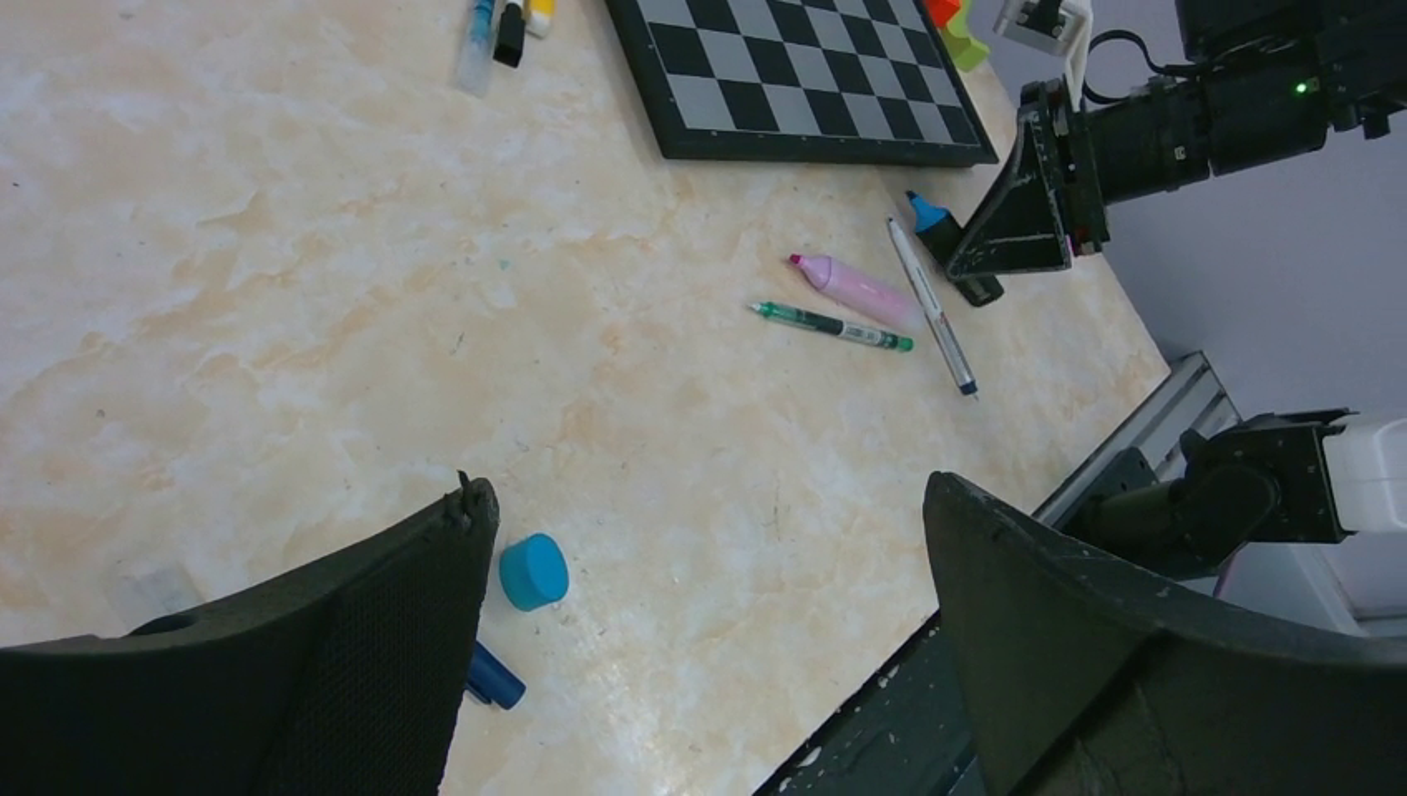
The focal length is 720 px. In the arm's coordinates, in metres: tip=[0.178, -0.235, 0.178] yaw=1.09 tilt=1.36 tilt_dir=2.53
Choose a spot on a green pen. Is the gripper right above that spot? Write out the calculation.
Green pen: pixel (774, 310)
Spot straight below the gripper: (509, 602)
Gap right in the picture ≈ 0.129 m
Gap up in the picture ≈ 0.171 m
Picture right, in the arm's axes = (cos(yaw), sin(yaw)) = (cos(1.09), sin(1.09)) = (0.462, 0.887)
Picture up, in the arm's axes = (-sin(yaw), cos(yaw)) = (-0.887, 0.462)
Move = gap right × picture right + gap up × picture up = 0.129 × (0.462, 0.887) + 0.171 × (-0.887, 0.462) = (-0.092, 0.193) m
New position = tip + move = (0.178, -0.235) + (-0.092, 0.193) = (0.086, -0.042) m
Length of the move = √((-0.092)² + 0.193²) = 0.214 m
Lined up (within 0.02 m)? 0.214 ≥ 0.02, so no
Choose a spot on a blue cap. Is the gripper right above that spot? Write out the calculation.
Blue cap: pixel (530, 563)
Spot straight below the gripper: (509, 602)
Gap right in the picture ≈ 0.002 m
Gap up in the picture ≈ 0.011 m
Picture right, in the arm's axes = (cos(yaw), sin(yaw)) = (cos(1.09), sin(1.09)) = (0.462, 0.887)
Picture up, in the arm's axes = (-sin(yaw), cos(yaw)) = (-0.887, 0.462)
Move = gap right × picture right + gap up × picture up = 0.002 × (0.462, 0.887) + 0.011 × (-0.887, 0.462) = (-0.009, 0.007) m
New position = tip + move = (0.178, -0.235) + (-0.009, 0.007) = (0.169, -0.228) m
Length of the move = √((-0.009)² + 0.007²) = 0.011 m
Lined up (within 0.02 m)? 0.011 < 0.02, so yes
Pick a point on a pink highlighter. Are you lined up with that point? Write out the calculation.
Pink highlighter: pixel (891, 305)
Spot straight below the gripper: (509, 602)
Gap right in the picture ≈ 0.215 m
Gap up in the picture ≈ 0.199 m
Picture right, in the arm's axes = (cos(yaw), sin(yaw)) = (cos(1.09), sin(1.09)) = (0.462, 0.887)
Picture up, in the arm's axes = (-sin(yaw), cos(yaw)) = (-0.887, 0.462)
Move = gap right × picture right + gap up × picture up = 0.215 × (0.462, 0.887) + 0.199 × (-0.887, 0.462) = (-0.077, 0.283) m
New position = tip + move = (0.178, -0.235) + (-0.077, 0.283) = (0.101, 0.048) m
Length of the move = √((-0.077)² + 0.283²) = 0.293 m
Lined up (within 0.02 m)? 0.293 ≥ 0.02, so no
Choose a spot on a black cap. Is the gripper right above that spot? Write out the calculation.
Black cap: pixel (515, 42)
Spot straight below the gripper: (509, 602)
Gap right in the picture ≈ -0.033 m
Gap up in the picture ≈ 0.276 m
Picture right, in the arm's axes = (cos(yaw), sin(yaw)) = (cos(1.09), sin(1.09)) = (0.462, 0.887)
Picture up, in the arm's axes = (-sin(yaw), cos(yaw)) = (-0.887, 0.462)
Move = gap right × picture right + gap up × picture up = -0.033 × (0.462, 0.887) + 0.276 × (-0.887, 0.462) = (-0.260, 0.098) m
New position = tip + move = (0.178, -0.235) + (-0.260, 0.098) = (-0.082, -0.137) m
Length of the move = √((-0.260)² + 0.098²) = 0.278 m
Lined up (within 0.02 m)? 0.278 ≥ 0.02, so no
